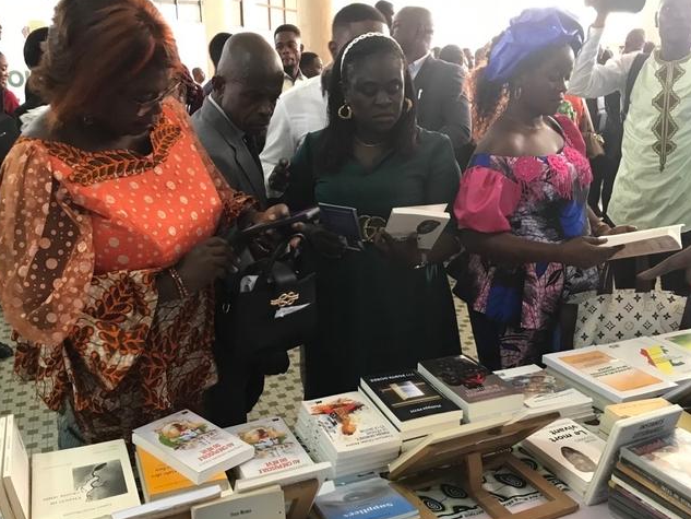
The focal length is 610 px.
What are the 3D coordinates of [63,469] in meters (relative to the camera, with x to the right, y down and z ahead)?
(-0.52, 0.38, 1.11)

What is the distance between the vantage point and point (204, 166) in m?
1.53

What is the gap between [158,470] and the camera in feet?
3.54

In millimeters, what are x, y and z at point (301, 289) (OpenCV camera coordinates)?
(-101, 68, 1416)

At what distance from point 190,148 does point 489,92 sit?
3.10 ft

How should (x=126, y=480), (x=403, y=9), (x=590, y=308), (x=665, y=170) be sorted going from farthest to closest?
(x=403, y=9) > (x=665, y=170) > (x=590, y=308) > (x=126, y=480)

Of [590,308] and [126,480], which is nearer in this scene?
[126,480]

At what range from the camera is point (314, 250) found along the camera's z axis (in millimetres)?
1671

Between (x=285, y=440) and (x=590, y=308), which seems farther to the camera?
(x=590, y=308)

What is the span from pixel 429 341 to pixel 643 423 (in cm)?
73

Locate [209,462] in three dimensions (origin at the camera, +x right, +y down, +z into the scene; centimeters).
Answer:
(-24, 35, 106)

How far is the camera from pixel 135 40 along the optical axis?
121 centimetres

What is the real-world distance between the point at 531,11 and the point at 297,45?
3066 mm

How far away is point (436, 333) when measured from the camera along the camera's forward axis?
1.80 meters

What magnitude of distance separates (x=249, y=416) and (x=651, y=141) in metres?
2.18

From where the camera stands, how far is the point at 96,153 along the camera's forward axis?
4.16 ft

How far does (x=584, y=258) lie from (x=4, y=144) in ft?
11.2

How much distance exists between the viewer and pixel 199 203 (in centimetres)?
143

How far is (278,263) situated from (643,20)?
43.4ft

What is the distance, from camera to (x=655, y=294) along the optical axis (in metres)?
1.82

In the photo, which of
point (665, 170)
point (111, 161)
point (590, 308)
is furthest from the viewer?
point (665, 170)

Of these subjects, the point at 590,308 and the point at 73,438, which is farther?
the point at 590,308

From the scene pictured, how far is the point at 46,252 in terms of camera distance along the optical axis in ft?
3.91
